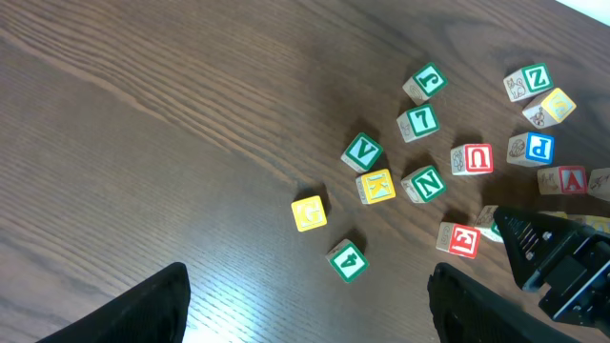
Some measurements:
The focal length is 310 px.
To centre the small green-lettered wooden cube seen at column 417, row 122 in the photo, should the camera be panned right or left?
right
If pixel rows were numbered from the bottom of the photo upward, which of the yellow-faced cube seen at column 308, row 209 or the small green-lettered wooden cube seen at column 417, row 122 would sit on a lower-numbered row?
the yellow-faced cube
To place a cup beside the yellow-faced cube seen at column 308, row 209 on the side away from the small green-lettered wooden cube seen at column 417, row 122, should it go left or right of the yellow-faced cube seen at column 308, row 209 in the image?
left
